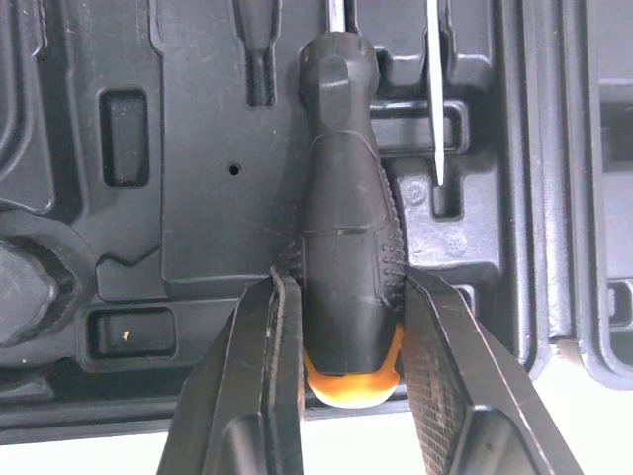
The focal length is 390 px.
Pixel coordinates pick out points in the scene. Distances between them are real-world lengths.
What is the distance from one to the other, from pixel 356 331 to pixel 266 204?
1.86 inches

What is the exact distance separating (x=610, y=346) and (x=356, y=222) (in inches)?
3.70

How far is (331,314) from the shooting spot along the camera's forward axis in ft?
0.271

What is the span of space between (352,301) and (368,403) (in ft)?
0.077

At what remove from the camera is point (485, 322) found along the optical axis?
12.0cm

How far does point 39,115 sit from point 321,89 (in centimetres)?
7.9

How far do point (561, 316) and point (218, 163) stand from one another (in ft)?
0.357

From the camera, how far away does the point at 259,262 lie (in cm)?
11.0

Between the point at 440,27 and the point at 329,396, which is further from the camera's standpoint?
the point at 440,27

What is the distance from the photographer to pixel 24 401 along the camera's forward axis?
108mm

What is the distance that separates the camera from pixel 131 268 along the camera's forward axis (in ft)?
0.373

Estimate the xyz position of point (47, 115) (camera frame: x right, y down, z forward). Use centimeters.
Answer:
(-7.6, -3.5, 10.8)

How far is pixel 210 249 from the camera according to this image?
0.362 ft

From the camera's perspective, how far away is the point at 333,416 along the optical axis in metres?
0.111

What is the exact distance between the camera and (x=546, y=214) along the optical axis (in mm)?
111

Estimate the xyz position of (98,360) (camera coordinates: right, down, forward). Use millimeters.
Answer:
(-66, 37, 114)

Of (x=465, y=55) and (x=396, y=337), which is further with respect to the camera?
(x=465, y=55)

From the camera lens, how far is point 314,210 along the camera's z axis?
86mm

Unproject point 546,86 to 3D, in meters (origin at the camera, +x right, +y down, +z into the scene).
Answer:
(0.065, -0.043, 0.109)

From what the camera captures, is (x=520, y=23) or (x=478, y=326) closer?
(x=478, y=326)
